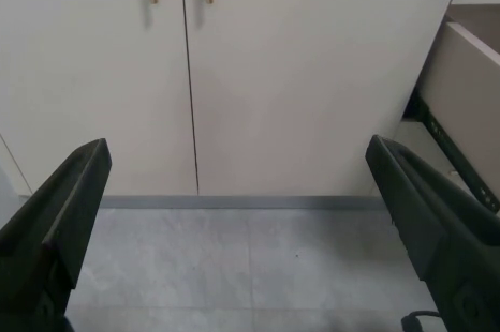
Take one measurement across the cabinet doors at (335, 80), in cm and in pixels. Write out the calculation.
Real span ≈ 40.7 cm
Edge pixels: (191, 80), (415, 80)
Span in pixels = 415 - 191 = 224 px
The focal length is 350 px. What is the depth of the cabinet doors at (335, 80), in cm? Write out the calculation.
Distance = focal length * real span / span in pixels = 350 * 40.7 / 224 = 63.6 cm
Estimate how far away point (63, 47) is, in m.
0.59
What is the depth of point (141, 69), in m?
0.62
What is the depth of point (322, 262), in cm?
84.7
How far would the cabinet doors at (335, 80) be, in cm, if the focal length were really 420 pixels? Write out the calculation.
Distance = focal length * real span / span in pixels = 420 * 40.7 / 224 = 76.3 cm
